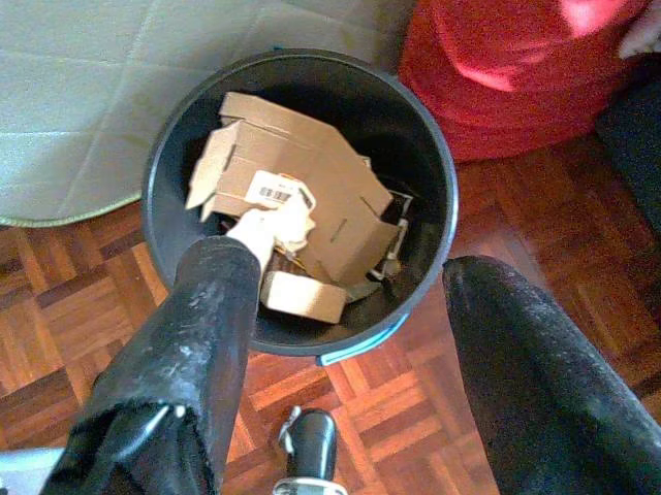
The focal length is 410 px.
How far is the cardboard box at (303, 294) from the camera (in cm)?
43.2
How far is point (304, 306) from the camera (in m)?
0.43
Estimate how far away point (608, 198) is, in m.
0.67
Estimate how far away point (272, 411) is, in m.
0.63
